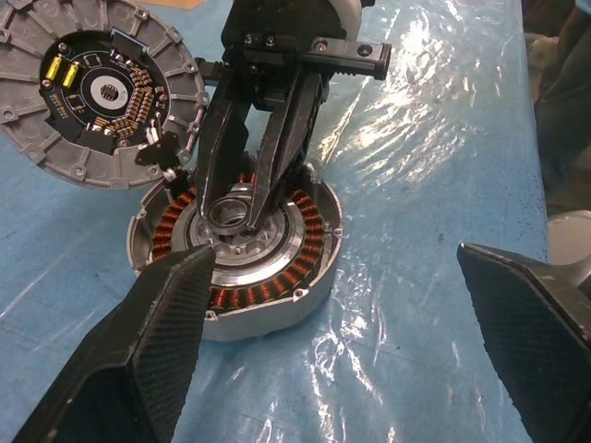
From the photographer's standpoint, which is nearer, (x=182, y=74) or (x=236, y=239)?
(x=236, y=239)

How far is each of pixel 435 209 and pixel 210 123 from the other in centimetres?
13.8

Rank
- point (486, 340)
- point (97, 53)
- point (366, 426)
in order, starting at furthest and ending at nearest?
point (97, 53) → point (366, 426) → point (486, 340)

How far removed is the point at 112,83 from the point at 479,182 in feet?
0.717

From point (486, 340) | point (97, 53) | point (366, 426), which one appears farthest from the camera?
point (97, 53)

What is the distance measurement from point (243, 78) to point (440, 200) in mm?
135

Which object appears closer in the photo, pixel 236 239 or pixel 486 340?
pixel 486 340

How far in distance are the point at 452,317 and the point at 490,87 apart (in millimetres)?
239

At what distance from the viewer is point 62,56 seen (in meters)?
0.155

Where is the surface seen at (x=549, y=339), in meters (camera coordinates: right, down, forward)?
(0.047, 0.021, 0.066)

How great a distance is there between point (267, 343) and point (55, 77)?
0.148 meters

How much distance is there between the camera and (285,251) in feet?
0.512

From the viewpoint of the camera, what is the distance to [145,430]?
0.208ft

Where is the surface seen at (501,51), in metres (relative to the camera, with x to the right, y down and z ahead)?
(0.206, -0.174, 0.359)

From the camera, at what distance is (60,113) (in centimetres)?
15.5

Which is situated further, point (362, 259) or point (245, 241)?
point (362, 259)

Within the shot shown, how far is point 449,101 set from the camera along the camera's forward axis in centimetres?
29.7

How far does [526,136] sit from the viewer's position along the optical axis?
26.9cm

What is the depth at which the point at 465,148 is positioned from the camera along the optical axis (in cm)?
25.7

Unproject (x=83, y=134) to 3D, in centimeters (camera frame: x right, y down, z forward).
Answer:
(-9.5, -4.0, 16.0)

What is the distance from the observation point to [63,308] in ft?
0.561

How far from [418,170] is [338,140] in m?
0.059

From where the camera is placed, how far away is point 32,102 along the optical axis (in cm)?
14.6
